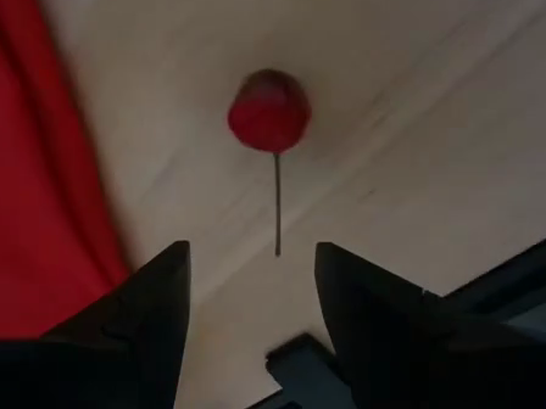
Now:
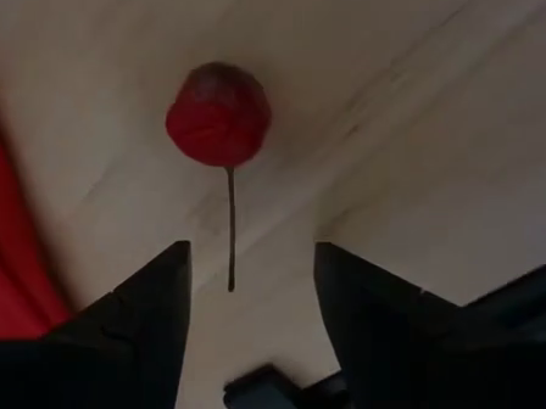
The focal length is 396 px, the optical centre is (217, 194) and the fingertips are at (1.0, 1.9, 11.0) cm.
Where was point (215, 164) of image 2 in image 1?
[265, 150]
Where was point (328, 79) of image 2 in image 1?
[357, 81]
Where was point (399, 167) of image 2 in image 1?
[416, 153]
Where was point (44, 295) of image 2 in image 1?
[115, 266]
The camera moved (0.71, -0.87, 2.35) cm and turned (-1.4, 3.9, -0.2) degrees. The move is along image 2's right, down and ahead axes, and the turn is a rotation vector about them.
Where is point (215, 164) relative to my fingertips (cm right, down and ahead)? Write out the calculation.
Match in image 1: (265, 150)
Lens distortion: small
With the camera's turn undone = (265, 150) rotated by (1.4, -3.9, 0.2) degrees = (238, 141)
Shift in x = 238 - 215 = 23 px
Pixels from centre = 238 - 217 = 21 px
Depth = (focal length * move right - pixels from centre * move ahead) / shift = (396 * 0.71 - 21 * 2.35) / 23 = (281.16 - 49.35) / 23 = 231.81 / 23 = 10.1 cm
Right of the camera = (x - centre x) * depth / focal length = (215 - 217) * 10.1 / 396 = -0.1 cm
Down from the camera = (y - centre y) * depth / focal length = (164 - 194) * 10.1 / 396 = -0.8 cm
Offset = (right, down, depth) - fingertips = (-0.1, -0.8, 10.1) - (1.0, 1.9, 11.0) = (-1.1, -2.7, -0.9) cm
Would the fingertips close on that exact spot? no
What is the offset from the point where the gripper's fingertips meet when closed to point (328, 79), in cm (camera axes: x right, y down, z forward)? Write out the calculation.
Match in image 1: (357, 81)
Lens distortion: small
With the camera's turn undone = (357, 81) rotated by (1.4, -3.9, 0.2) degrees = (329, 73)
Shift in y = 73 - 79 = -6 px, too small to triangulate
Estimated depth ~ 9.3 cm
Right of the camera = (x - centre x) * depth / focal length = (328 - 217) * 9.3 / 396 = 2.6 cm
Down from the camera = (y - centre y) * depth / focal length = (79 - 194) * 9.3 / 396 = -2.7 cm
Offset = (right, down, depth) - fingertips = (2.6, -2.7, 9.3) - (1.0, 1.9, 11.0) = (1.6, -4.6, -1.7) cm
Would the fingertips close on that exact spot? no
